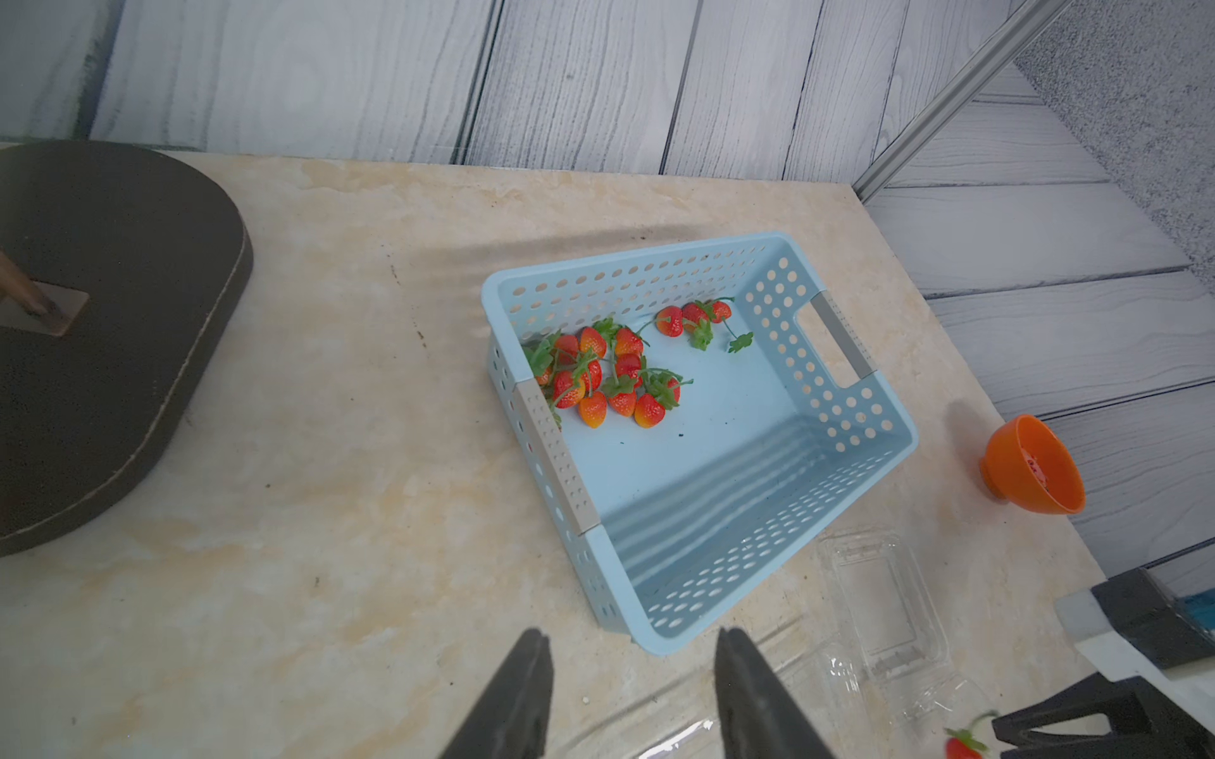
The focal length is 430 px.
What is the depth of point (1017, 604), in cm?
44.6
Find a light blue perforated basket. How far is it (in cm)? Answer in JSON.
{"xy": [690, 504], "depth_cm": 32.2}
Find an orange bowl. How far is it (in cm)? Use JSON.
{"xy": [1031, 475], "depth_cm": 45.0}
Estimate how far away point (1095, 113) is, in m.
0.52
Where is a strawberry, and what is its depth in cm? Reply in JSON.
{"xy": [592, 407], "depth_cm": 30.2}
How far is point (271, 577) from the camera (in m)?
0.21
